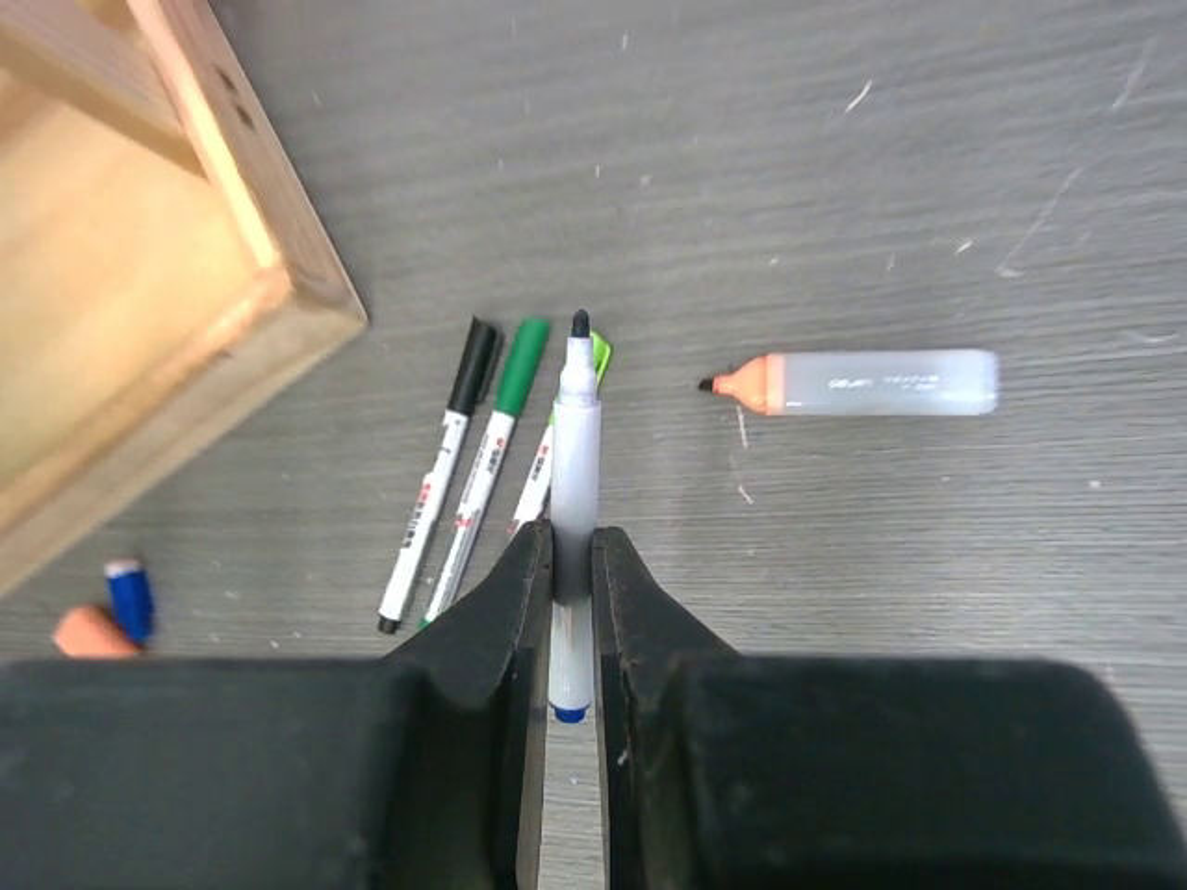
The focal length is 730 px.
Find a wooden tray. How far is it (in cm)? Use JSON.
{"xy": [175, 286], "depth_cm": 36.3}
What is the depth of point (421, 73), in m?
0.34
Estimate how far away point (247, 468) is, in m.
0.35
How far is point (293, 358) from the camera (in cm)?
32.6
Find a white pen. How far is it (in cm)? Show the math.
Position in the image: (479, 356)
Edge pixels: (390, 632), (489, 325)
Size in the image = √((489 - 390)² + (632 - 325)²) = 323 px
Actual size ≈ 13.8 cm
Depth = focal length × actual size / size in the image = 730 × 13.8 / 323 = 31.2 cm
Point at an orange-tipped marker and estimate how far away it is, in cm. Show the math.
Position in the image: (937, 381)
Edge pixels: (700, 381), (996, 381)
Size in the image = 996 - 700 = 296 px
Actual size ≈ 10.3 cm
Depth = focal length × actual size / size in the image = 730 × 10.3 / 296 = 25.4 cm
